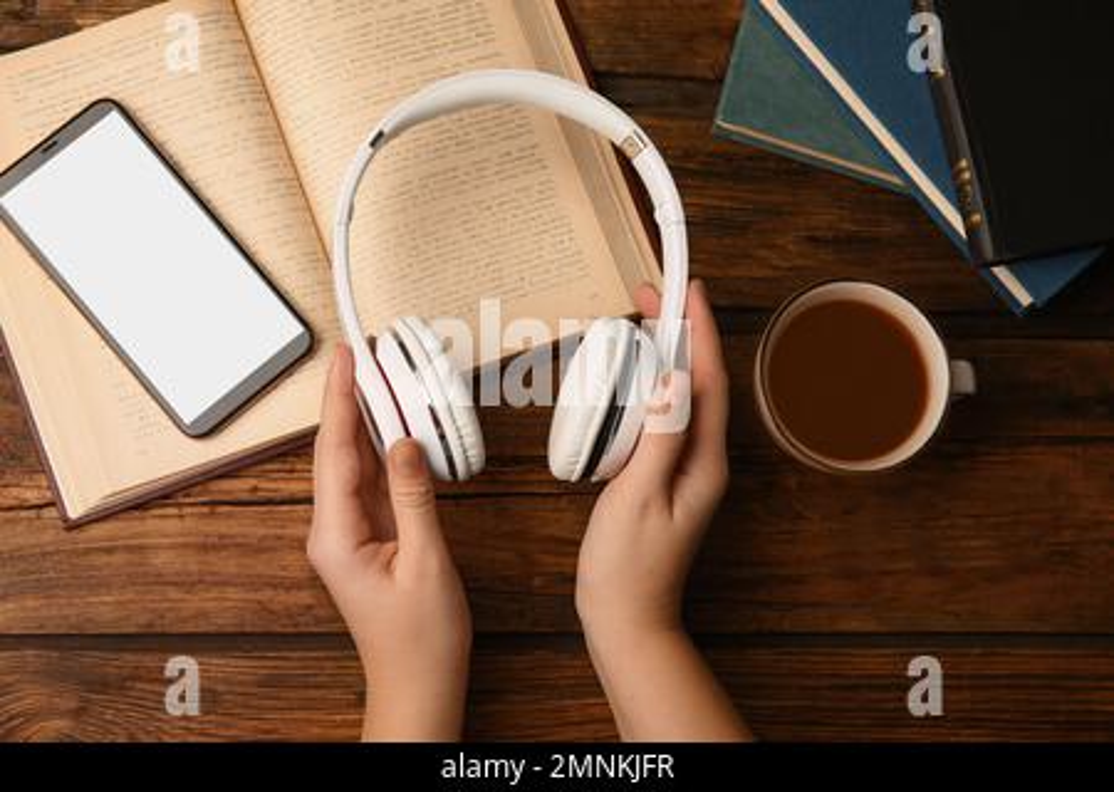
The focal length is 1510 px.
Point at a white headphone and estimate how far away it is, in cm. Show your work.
Location: (605, 352)
Endpoints: (471, 476), (540, 75)
Size in the image = √((540 − 471)² + (476 − 75)²) = 407 px
Real size ≈ 18.4 cm
Distance = focal length × real size ÷ size in the image = 1510 × 18.4 ÷ 407 = 68.3 cm
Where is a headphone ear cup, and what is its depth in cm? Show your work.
Location: (590, 399)
Endpoints: (563, 478), (615, 320)
Size in the image = √((615 − 563)² + (478 − 320)²) = 166 px
Real size ≈ 7.5 cm
Distance = focal length × real size ÷ size in the image = 1510 × 7.5 ÷ 166 = 68.2 cm
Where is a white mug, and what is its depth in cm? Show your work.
Location: (929, 350)
Endpoints: (758, 357), (976, 387)
Size in the image = √((976 − 758)² + (387 − 357)²) = 220 px
Real size ≈ 10.6 cm
Distance = focal length × real size ÷ size in the image = 1510 × 10.6 ÷ 220 = 72.8 cm
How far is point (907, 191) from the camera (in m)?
0.782
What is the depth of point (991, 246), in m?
0.737
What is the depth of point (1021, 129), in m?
0.735
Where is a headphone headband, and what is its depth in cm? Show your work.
Location: (545, 100)
Endpoints: (337, 228), (664, 164)
Size in the image = √((664 − 337)² + (228 − 164)²) = 333 px
Real size ≈ 15.2 cm
Distance = focal length × real size ÷ size in the image = 1510 × 15.2 ÷ 333 = 68.9 cm
